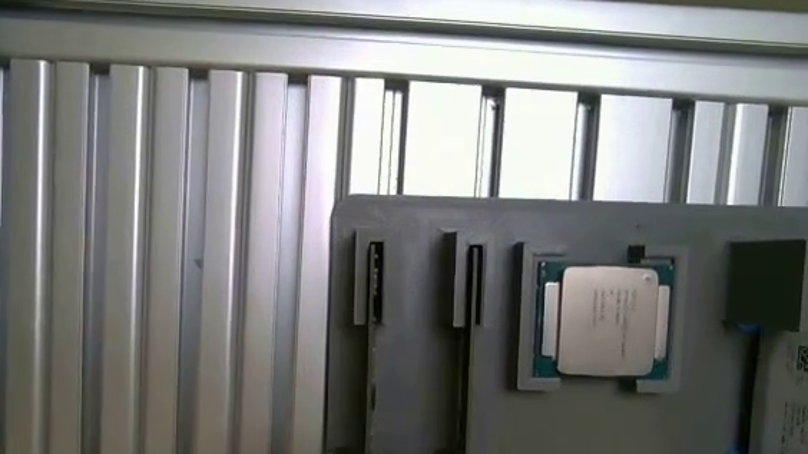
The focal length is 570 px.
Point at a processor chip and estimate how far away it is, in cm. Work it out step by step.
Pixel: (609, 304)
Endpoints: (608, 267), (608, 375)
Size in the image = 375 - 267 = 108 px
Actual size ~ 4.2 cm
Depth = focal length * actual size / size in the image = 570 * 4.2 / 108 = 22.2 cm
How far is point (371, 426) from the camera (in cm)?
22.9
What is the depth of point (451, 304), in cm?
20.9
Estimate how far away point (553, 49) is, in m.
0.23
